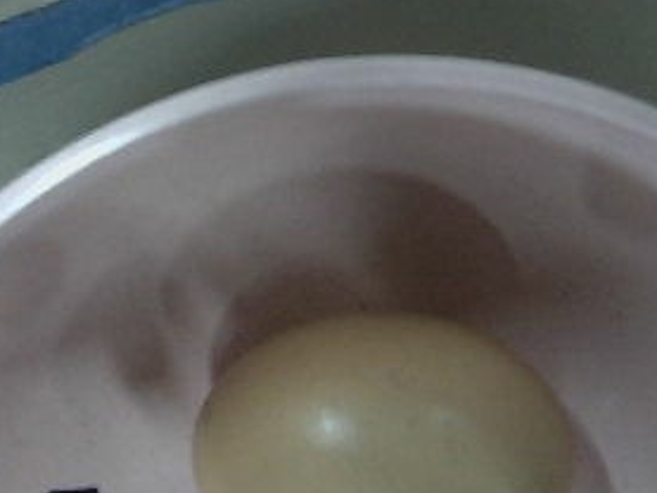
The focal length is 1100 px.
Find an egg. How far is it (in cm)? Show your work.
Position in the image: (380, 453)
Endpoints: (193, 455), (572, 455)
Size in the image = 572 - 193 = 379 px
Actual size ≈ 6.0 cm
Distance = focal length * actual size / size in the image = 1100 * 6.0 / 379 = 17.4 cm
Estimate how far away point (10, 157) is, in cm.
19.2
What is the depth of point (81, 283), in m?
0.177
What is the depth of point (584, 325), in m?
0.190
